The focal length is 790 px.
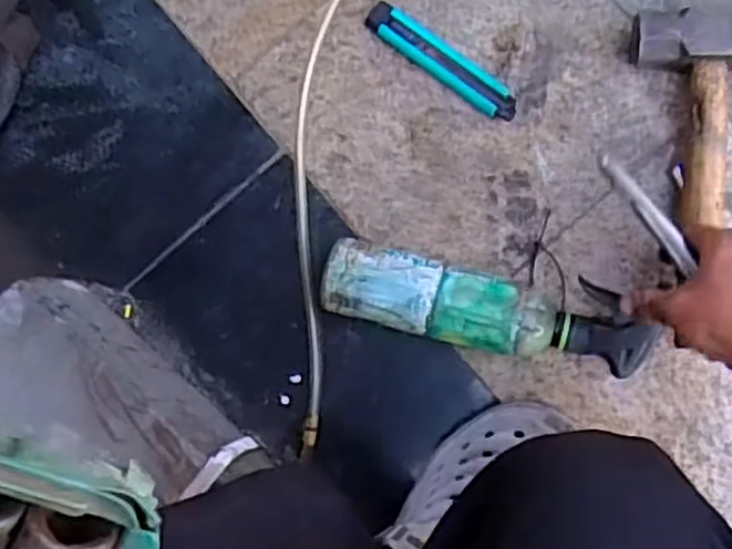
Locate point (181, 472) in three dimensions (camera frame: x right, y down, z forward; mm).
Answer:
(-135, 145, 595)

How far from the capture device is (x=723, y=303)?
1.525 feet

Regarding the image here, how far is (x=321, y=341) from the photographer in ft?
2.254

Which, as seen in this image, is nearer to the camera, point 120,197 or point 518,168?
point 518,168

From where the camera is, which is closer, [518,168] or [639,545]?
[639,545]

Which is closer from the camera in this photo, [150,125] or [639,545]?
[639,545]

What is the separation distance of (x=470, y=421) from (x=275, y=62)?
0.363 metres

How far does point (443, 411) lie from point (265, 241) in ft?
0.694

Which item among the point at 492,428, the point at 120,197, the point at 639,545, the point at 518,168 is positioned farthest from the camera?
the point at 120,197

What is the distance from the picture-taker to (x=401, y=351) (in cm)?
67.7

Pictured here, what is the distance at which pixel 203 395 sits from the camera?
69.7 centimetres

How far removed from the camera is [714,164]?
0.601 metres

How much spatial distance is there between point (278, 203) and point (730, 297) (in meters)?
0.386

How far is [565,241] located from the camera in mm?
655

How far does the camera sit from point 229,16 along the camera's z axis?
28.89 inches

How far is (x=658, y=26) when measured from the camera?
0.613 meters

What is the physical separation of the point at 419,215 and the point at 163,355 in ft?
0.842

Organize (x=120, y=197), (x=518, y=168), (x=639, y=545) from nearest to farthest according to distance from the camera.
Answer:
1. (x=639, y=545)
2. (x=518, y=168)
3. (x=120, y=197)

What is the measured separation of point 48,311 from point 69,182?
0.542 feet

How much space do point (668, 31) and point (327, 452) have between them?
444 mm

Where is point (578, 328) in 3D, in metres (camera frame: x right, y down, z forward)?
(0.166, 0.042, 0.607)

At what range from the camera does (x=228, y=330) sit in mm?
707

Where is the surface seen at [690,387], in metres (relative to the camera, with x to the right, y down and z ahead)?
(0.263, 0.092, 0.627)
